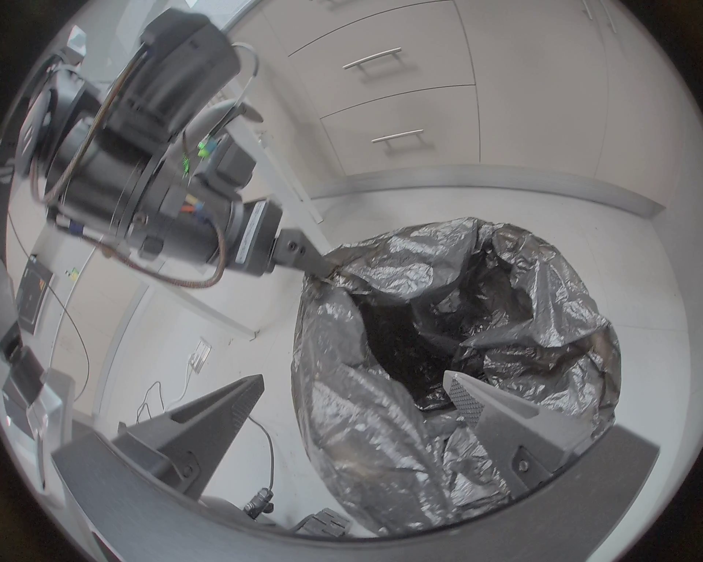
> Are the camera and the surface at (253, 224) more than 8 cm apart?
Yes
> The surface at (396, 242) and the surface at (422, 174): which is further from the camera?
surface at (422, 174)
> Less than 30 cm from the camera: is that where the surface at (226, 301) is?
No
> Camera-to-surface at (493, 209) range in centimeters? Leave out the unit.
46.5
